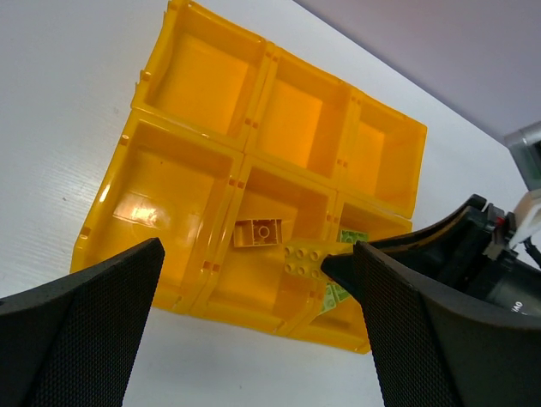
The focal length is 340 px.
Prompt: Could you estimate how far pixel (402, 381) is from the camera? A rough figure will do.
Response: 9 cm

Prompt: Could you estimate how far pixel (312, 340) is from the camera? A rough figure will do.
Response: 41 cm

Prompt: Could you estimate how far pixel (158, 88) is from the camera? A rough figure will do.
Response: 40 cm

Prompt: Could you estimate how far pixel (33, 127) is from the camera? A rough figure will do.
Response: 35 cm

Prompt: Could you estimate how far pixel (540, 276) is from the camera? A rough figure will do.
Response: 20 cm

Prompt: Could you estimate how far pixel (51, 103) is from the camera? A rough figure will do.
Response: 36 cm

